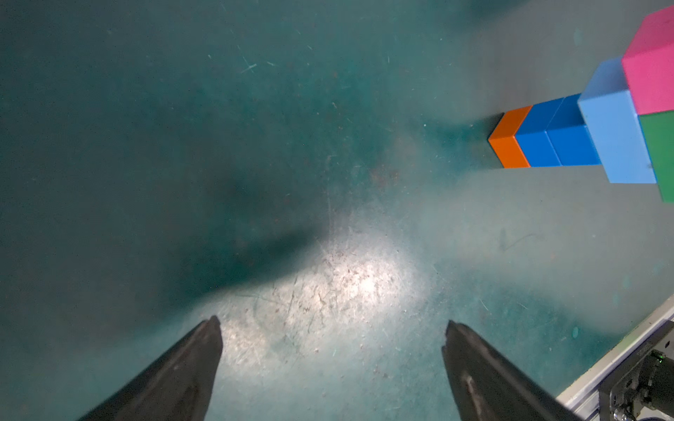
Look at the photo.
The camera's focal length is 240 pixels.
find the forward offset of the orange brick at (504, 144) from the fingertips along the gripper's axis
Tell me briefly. About 0.113 meters.
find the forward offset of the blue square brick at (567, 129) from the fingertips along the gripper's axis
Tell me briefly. About 0.077 meters.
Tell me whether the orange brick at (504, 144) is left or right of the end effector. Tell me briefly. Right, I think.
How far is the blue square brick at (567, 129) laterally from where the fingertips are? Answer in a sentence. My estimate is 0.135 meters right.
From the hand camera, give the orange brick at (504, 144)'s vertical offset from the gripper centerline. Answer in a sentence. Move 0.047 meters up.
